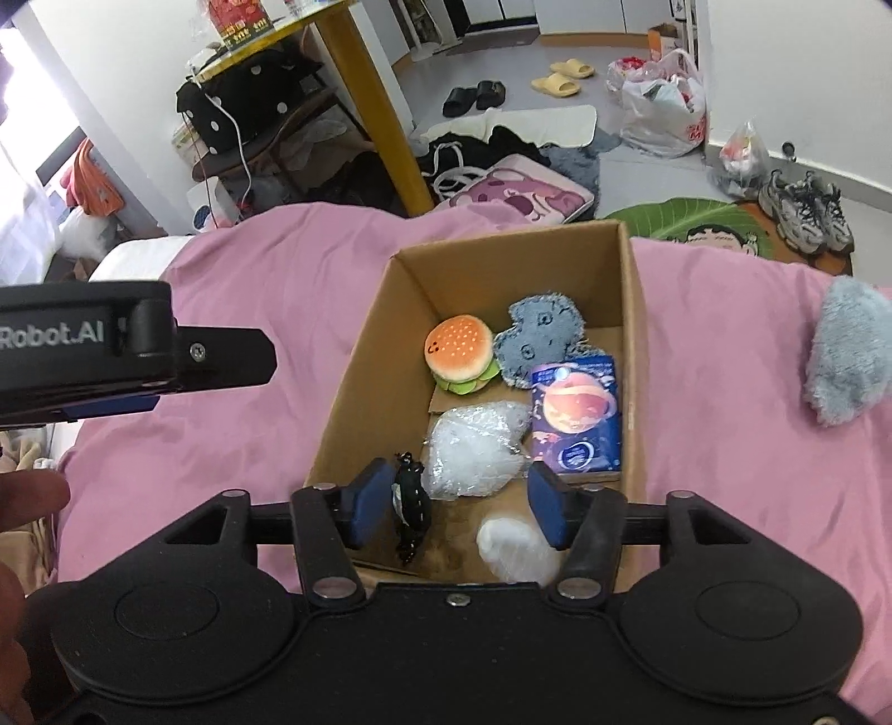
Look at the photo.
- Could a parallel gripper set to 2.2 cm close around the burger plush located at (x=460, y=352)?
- No
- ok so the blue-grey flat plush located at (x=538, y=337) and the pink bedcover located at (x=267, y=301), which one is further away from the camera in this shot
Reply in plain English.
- For the blue-grey flat plush located at (x=538, y=337) versus the pink bedcover located at (x=267, y=301), the deeper object is the pink bedcover.
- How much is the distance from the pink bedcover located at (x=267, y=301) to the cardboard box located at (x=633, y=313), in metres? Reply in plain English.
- The cardboard box located at (x=633, y=313) lies at a distance from the pink bedcover located at (x=267, y=301) of about 0.394 m.
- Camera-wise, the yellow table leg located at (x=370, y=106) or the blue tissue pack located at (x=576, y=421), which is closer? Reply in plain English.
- Looking at the yellow table leg located at (x=370, y=106) and the blue tissue pack located at (x=576, y=421), the camera sits closer to the blue tissue pack.
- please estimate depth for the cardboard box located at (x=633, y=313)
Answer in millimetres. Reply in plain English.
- The camera sees the cardboard box located at (x=633, y=313) at a depth of 183 mm.
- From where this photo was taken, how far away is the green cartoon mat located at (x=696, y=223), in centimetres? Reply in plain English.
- Measured from the camera, the green cartoon mat located at (x=696, y=223) is 88.9 cm away.
